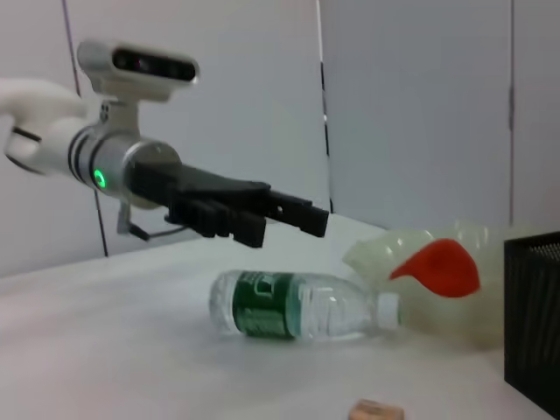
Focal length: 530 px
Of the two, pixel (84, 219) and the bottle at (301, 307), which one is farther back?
Pixel (84, 219) is the more distant one.
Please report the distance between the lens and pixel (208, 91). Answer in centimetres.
I'd estimate 87.5 centimetres.
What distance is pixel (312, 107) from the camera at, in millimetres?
It's about 945 millimetres away.
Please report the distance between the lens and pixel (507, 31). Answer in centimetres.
Close to 58.4 centimetres.
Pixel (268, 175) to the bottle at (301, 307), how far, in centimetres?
~49.4 centimetres
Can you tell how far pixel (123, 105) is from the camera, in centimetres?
44.5 centimetres or so.
